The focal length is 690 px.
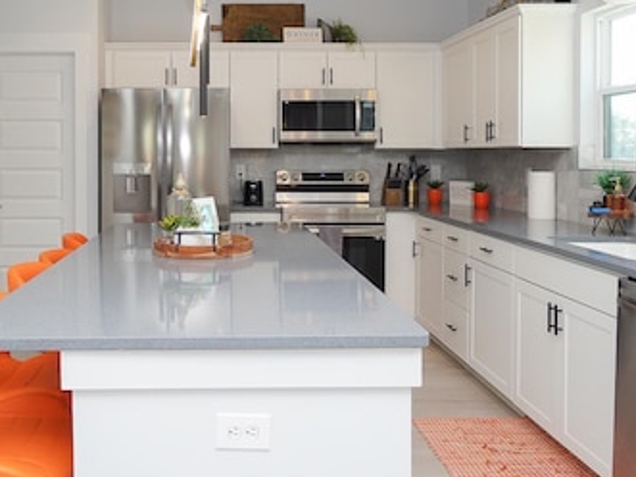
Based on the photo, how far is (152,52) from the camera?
16.5 feet

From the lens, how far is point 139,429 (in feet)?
5.17

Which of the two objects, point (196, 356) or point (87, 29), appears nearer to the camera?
point (196, 356)

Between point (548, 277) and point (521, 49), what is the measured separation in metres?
1.59

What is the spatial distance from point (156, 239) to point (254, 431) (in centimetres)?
142

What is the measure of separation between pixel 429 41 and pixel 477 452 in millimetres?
3614

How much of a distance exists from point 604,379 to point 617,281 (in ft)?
1.30

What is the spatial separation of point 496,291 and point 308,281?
187 centimetres

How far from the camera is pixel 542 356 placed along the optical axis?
10.8ft

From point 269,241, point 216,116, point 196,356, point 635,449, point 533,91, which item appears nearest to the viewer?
point 196,356

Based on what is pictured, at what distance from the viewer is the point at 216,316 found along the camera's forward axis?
1.70 meters

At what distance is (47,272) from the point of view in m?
2.24

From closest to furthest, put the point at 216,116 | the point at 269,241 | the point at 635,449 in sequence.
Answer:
1. the point at 635,449
2. the point at 269,241
3. the point at 216,116

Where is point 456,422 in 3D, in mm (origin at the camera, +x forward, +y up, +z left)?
(3592, -889, -659)

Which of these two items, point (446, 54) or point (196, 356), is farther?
point (446, 54)

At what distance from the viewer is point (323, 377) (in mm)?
1589

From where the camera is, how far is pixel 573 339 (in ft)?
9.84

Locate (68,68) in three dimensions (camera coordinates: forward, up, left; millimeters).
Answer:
(4818, 1251, 1840)

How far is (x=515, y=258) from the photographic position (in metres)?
3.52

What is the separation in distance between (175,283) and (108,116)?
2999 mm

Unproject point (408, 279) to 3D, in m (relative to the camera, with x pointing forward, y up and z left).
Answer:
(5.26, -0.29, -0.64)

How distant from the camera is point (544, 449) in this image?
331 cm
